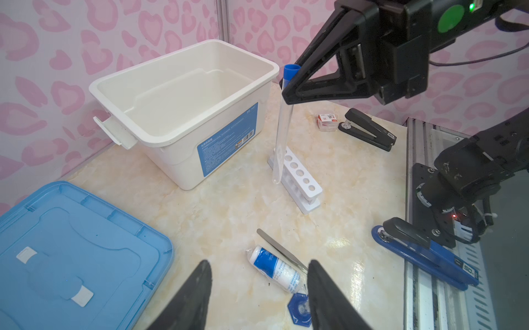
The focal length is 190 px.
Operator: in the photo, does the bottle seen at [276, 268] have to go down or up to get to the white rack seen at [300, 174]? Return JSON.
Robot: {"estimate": "up"}
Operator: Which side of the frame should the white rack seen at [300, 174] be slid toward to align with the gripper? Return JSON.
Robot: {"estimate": "left"}
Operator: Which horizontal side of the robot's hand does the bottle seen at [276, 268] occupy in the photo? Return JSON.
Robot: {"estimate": "right"}
